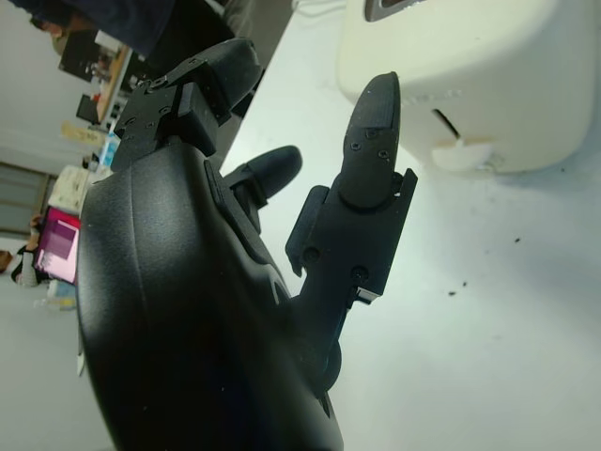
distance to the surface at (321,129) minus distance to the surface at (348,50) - 8.4 inches
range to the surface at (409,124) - 7.7 inches
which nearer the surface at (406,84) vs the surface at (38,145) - The surface at (406,84)
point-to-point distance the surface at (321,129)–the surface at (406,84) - 10.1 inches
